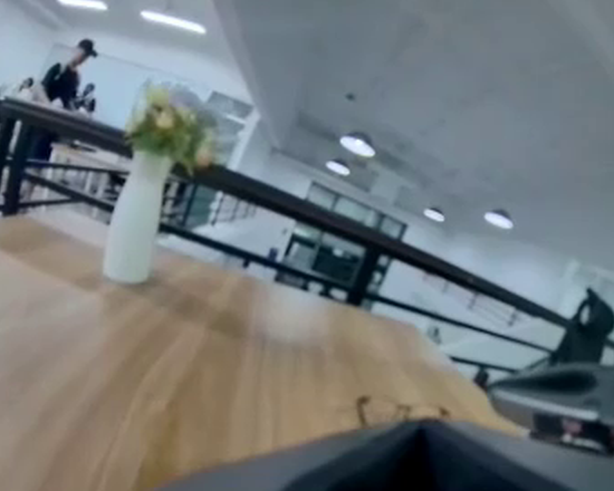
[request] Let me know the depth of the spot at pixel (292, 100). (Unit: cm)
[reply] 473 cm.
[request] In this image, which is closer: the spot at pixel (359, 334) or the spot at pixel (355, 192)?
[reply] The spot at pixel (359, 334).
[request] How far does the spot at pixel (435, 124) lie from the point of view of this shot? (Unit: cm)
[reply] 400 cm.
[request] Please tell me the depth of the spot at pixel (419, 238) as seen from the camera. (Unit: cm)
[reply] 676 cm.
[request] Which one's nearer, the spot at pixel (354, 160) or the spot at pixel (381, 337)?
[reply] The spot at pixel (381, 337).
